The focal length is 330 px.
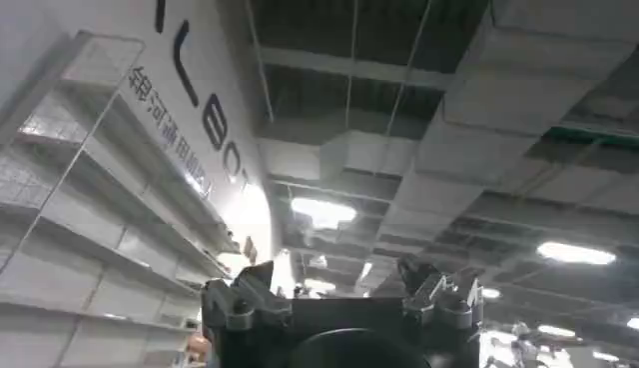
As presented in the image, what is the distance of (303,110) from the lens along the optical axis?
5.16 meters

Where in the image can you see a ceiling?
[449,130]
